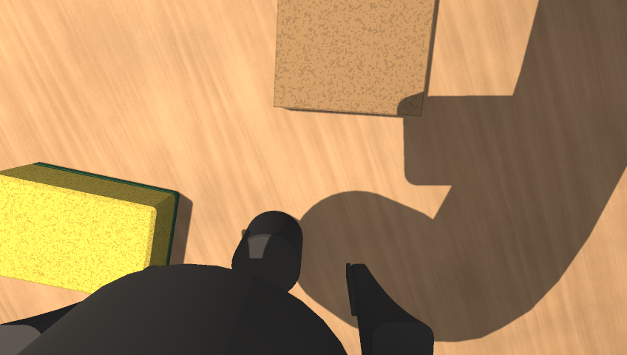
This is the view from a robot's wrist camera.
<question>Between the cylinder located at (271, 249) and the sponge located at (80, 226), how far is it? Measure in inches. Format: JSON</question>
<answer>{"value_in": 4.0}</answer>
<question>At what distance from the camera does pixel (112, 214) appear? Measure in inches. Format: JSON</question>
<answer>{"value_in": 7.6}</answer>
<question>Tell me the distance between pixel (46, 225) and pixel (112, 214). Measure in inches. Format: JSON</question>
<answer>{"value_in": 1.4}</answer>
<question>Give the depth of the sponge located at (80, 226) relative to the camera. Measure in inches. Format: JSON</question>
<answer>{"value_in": 7.7}</answer>
